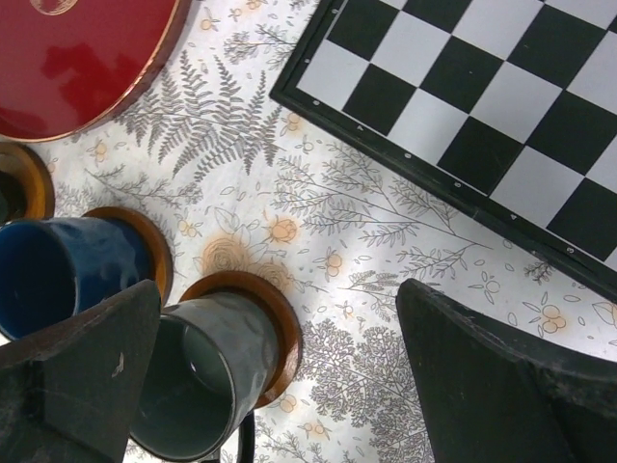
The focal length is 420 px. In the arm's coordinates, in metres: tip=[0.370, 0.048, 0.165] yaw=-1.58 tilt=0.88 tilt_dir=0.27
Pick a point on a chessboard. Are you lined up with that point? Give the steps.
Chessboard: at (510, 98)
Where the gripper would land if lowered vertically: (352, 252)
Offset right in the picture ≈ 0.097 m
Offset up in the picture ≈ 0.094 m
Picture right, in the arm's axes = (cos(yaw), sin(yaw)) = (cos(-1.58), sin(-1.58)) = (-0.009, -1.000)
Picture up, in the arm's axes = (-sin(yaw), cos(yaw)) = (1.000, -0.009)
Move = offset right * picture right + offset up * picture up = 0.097 * (-0.009, -1.000) + 0.094 * (1.000, -0.009) = (0.093, -0.098) m
Target = tip + move = (0.370, 0.048) + (0.093, -0.098) = (0.463, -0.050) m
Length of the move = sqrt(0.093^2 + (-0.098)^2) = 0.135 m
Lined up (within 0.02 m)? 0.135 >= 0.02, so no
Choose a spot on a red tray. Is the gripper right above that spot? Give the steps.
Red tray: at (45, 65)
Where the gripper would land if lowered vertically: (352, 252)
Offset right in the picture ≈ -0.275 m
Offset up in the picture ≈ 0.166 m
Picture right, in the arm's axes = (cos(yaw), sin(yaw)) = (cos(-1.58), sin(-1.58)) = (-0.009, -1.000)
Picture up, in the arm's axes = (-sin(yaw), cos(yaw)) = (1.000, -0.009)
Move = offset right * picture right + offset up * picture up = -0.275 * (-0.009, -1.000) + 0.166 * (1.000, -0.009) = (0.168, 0.274) m
Target = tip + move = (0.370, 0.048) + (0.168, 0.274) = (0.538, 0.322) m
Length of the move = sqrt(0.168^2 + 0.274^2) = 0.321 m
Lined up (within 0.02 m)? 0.321 >= 0.02, so no
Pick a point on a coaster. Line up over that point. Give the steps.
Coaster: at (235, 282)
Where the gripper would land if lowered vertically: (352, 252)
Offset right in the picture ≈ -0.089 m
Offset up in the picture ≈ -0.023 m
Picture right, in the arm's axes = (cos(yaw), sin(yaw)) = (cos(-1.58), sin(-1.58)) = (-0.009, -1.000)
Picture up, in the arm's axes = (-sin(yaw), cos(yaw)) = (1.000, -0.009)
Move = offset right * picture right + offset up * picture up = -0.089 * (-0.009, -1.000) + (-0.023) * (1.000, -0.009) = (-0.022, 0.089) m
Target = tip + move = (0.370, 0.048) + (-0.022, 0.089) = (0.348, 0.137) m
Length of the move = sqrt((-0.022)^2 + 0.089^2) = 0.092 m
Lined up before the move (within 0.02 m)? 0.092 >= 0.02, so no
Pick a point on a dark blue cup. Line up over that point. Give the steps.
Dark blue cup: at (34, 294)
Where the gripper would land if lowered vertically: (352, 252)
Offset right in the picture ≈ -0.235 m
Offset up in the picture ≈ -0.031 m
Picture right, in the arm's axes = (cos(yaw), sin(yaw)) = (cos(-1.58), sin(-1.58)) = (-0.009, -1.000)
Picture up, in the arm's axes = (-sin(yaw), cos(yaw)) = (1.000, -0.009)
Move = offset right * picture right + offset up * picture up = -0.235 * (-0.009, -1.000) + (-0.031) * (1.000, -0.009) = (-0.029, 0.235) m
Target = tip + move = (0.370, 0.048) + (-0.029, 0.235) = (0.341, 0.283) m
Length of the move = sqrt((-0.029)^2 + 0.235^2) = 0.237 m
Lined up before the move (within 0.02 m)? 0.237 >= 0.02, so no
